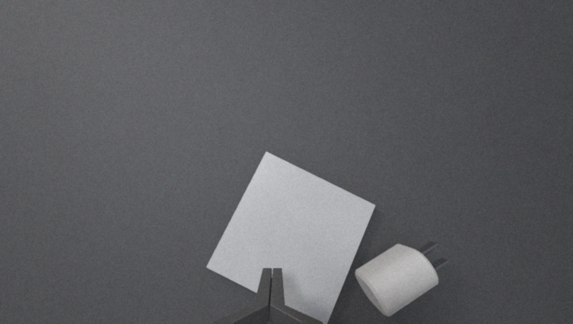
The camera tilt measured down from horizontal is 80 degrees.
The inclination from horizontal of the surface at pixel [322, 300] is 0 degrees.
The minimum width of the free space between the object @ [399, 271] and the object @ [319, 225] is 0.5 cm.
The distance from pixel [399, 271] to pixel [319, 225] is 5.8 cm.
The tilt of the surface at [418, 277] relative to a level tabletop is 5 degrees.
